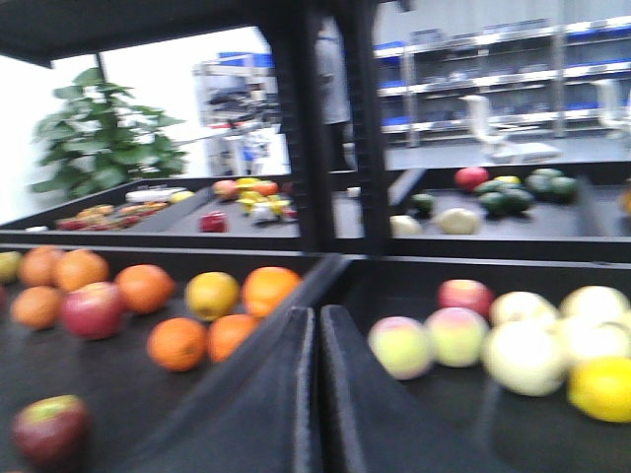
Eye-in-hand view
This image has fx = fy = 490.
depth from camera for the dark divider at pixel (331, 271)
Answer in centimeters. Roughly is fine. The camera's distance to the dark divider at pixel (331, 271) comes out to 82 cm.
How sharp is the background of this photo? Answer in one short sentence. The background is blurry and out of focus.
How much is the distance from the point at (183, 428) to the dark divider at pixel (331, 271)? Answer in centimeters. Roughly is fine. The distance separating the point at (183, 428) and the dark divider at pixel (331, 271) is roughly 40 cm.
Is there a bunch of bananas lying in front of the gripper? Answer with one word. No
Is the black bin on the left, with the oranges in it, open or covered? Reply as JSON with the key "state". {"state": "open"}
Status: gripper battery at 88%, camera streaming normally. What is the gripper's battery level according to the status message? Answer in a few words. 88%
